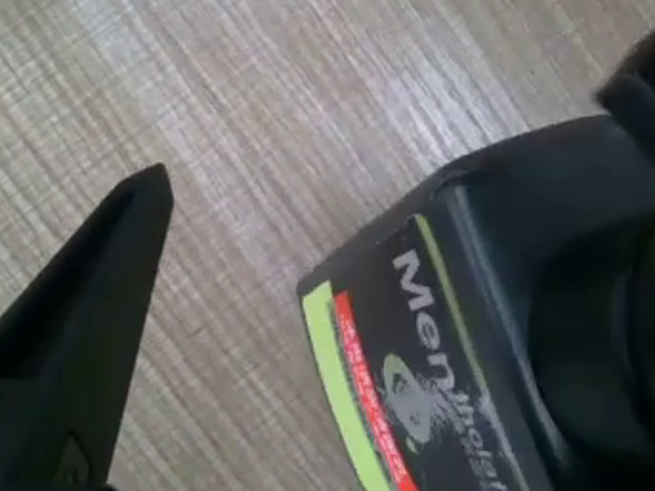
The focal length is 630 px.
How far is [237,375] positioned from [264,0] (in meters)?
0.104

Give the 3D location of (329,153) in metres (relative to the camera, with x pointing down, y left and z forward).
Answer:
(-0.026, -0.001, 0.173)

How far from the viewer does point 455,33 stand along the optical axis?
17.2 cm

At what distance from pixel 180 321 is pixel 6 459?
106mm

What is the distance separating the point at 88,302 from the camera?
90mm

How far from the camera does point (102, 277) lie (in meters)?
0.095

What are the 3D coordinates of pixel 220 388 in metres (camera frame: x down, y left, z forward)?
(0.039, 0.029, 0.176)

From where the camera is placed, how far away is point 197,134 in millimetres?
171

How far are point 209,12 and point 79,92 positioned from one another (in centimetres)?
4.1

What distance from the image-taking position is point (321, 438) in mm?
179

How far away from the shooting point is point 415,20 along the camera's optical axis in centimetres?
17.1

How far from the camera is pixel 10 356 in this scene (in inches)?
3.24

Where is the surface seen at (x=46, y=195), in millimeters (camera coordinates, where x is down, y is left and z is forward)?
(-14, 75, 171)

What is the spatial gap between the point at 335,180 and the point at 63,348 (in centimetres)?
10.3

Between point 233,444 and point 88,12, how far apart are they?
12.5 cm

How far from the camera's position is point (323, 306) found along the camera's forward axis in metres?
0.132

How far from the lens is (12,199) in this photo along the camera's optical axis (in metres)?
0.170

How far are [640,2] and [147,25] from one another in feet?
0.462
